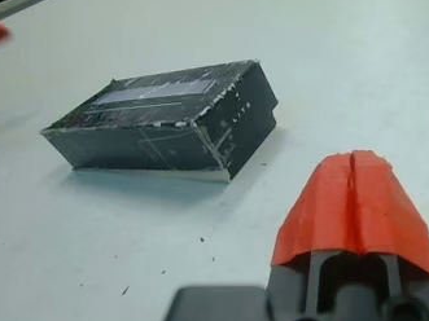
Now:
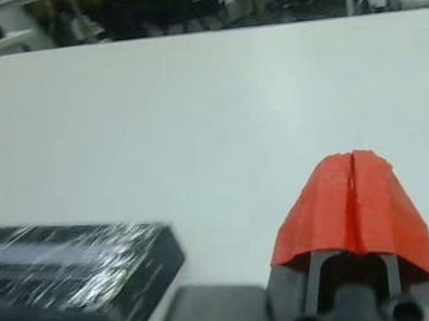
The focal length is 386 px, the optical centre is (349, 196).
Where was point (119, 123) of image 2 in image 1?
[222, 9]
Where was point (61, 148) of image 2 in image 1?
[170, 29]
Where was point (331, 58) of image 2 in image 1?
out of view
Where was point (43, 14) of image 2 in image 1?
out of view
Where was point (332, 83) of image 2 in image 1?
out of view
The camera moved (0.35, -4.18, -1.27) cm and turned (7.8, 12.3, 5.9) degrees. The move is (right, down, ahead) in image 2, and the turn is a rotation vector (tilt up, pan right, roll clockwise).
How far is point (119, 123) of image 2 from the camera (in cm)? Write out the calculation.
Same point in image 1: (222, 9)
Lens distortion: small
With the camera's turn undone = (222, 9) rotated by (-7.8, -12.3, -5.9) degrees = (114, 73)
Parallax in y = 73 - 123 = -50 px
Pixels from centre = 73 - 196 = -123 px
Depth = (focal length × move down - pixels from centre × move ahead) / parallax = (386 × (-4.18) - (-123) × (-1.27)) / (-50) = (-1613.48 - 156.21) / (-50) = -1769.69 / (-50) = 35.4 cm
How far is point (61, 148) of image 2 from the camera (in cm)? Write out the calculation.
Same point in image 1: (170, 29)
Lens distortion: small
With the camera's turn undone = (170, 29) rotated by (-7.8, -12.3, -5.9) degrees = (53, 95)
Parallax in y = 95 - 148 = -53 px
Pixels from centre = 95 - 196 = -101 px
Depth = (focal length × move down - pixels from centre × move ahead) / parallax = (386 × (-4.18) - (-101) × (-1.27)) / (-53) = (-1613.48 - 128.27) / (-53) = -1741.75 / (-53) = 32.9 cm
